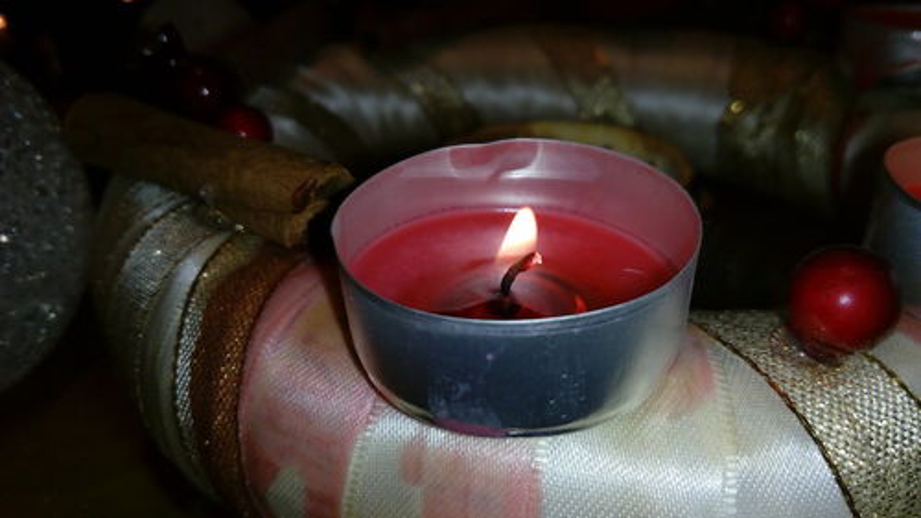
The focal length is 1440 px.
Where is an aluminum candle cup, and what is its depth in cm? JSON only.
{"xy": [520, 347], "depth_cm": 15.0}
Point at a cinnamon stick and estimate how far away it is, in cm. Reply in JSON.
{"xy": [196, 157], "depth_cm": 19.8}
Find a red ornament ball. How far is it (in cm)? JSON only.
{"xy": [842, 301], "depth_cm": 16.9}
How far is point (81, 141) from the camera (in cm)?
21.5
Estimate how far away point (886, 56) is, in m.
0.24
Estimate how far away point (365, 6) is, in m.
0.28
